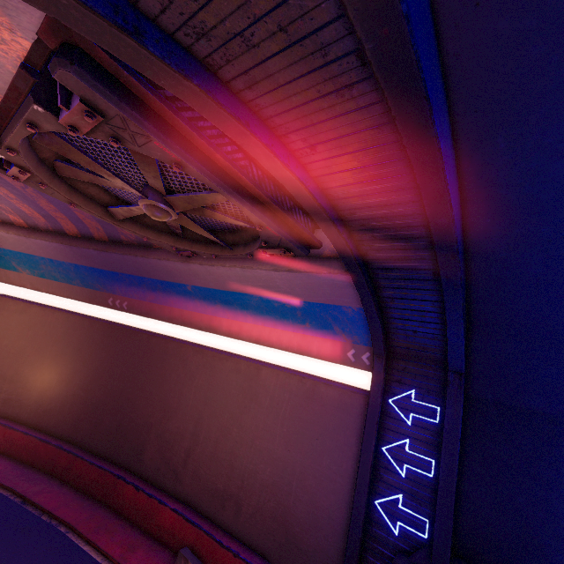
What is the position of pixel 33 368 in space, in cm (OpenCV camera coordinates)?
(-1424, 498, 1619)

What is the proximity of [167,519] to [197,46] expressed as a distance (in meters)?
15.2

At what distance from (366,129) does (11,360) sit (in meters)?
22.1

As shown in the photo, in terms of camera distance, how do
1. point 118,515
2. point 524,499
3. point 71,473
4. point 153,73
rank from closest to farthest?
point 153,73 → point 524,499 → point 118,515 → point 71,473

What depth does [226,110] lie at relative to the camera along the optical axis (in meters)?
3.52

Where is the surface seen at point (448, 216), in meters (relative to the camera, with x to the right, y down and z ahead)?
(2.76, -1.08, 4.66)

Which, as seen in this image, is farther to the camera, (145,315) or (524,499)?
(145,315)

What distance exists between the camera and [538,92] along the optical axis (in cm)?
337

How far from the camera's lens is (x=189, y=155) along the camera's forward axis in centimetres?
427

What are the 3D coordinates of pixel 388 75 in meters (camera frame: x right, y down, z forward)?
(1.02, -1.98, 2.71)

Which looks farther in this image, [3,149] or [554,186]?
[3,149]

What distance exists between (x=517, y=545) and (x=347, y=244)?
26.1 feet

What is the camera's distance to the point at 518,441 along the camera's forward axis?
7.01 metres

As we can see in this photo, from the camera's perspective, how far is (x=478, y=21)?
9.32 feet

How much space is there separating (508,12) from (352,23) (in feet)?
5.71

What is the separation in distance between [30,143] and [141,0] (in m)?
4.82

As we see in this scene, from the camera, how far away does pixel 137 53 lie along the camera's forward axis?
9.15 feet

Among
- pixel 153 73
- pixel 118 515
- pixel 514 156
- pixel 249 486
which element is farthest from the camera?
pixel 118 515

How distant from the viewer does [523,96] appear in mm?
3451

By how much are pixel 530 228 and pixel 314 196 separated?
410 centimetres

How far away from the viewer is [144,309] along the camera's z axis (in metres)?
15.2

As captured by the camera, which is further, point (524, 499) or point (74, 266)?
point (74, 266)

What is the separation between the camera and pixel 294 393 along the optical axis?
37.0ft
